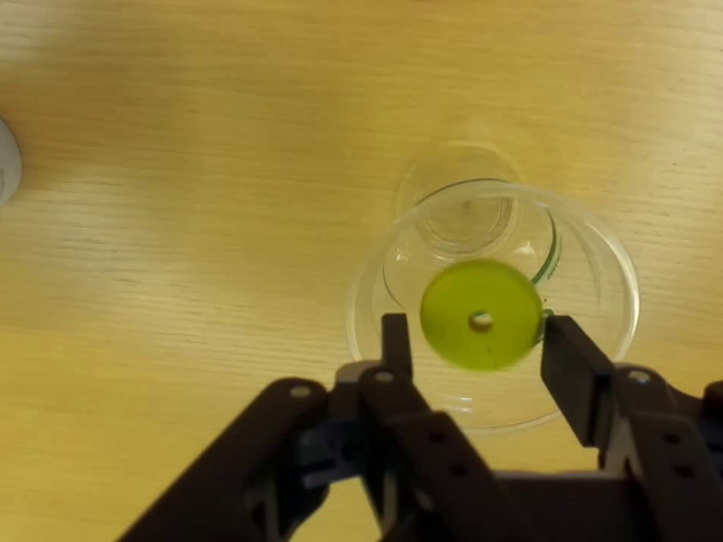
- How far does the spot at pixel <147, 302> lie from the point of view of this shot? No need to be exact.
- 32 centimeters
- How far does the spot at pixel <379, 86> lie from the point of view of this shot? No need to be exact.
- 25 centimeters
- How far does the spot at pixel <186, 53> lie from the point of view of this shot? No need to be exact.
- 25 centimeters
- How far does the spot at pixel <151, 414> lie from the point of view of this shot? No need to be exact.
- 36 centimeters
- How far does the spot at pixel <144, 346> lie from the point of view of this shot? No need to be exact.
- 33 centimeters
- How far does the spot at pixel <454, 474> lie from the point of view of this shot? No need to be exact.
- 9 centimeters
